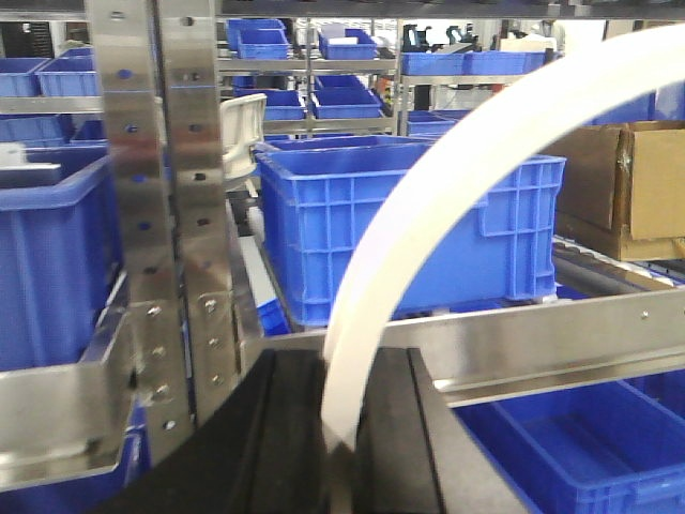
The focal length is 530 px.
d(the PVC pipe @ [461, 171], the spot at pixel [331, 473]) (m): 0.052
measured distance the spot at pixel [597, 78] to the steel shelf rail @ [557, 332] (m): 0.551
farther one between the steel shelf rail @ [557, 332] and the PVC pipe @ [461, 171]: steel shelf rail
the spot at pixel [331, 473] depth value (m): 0.083
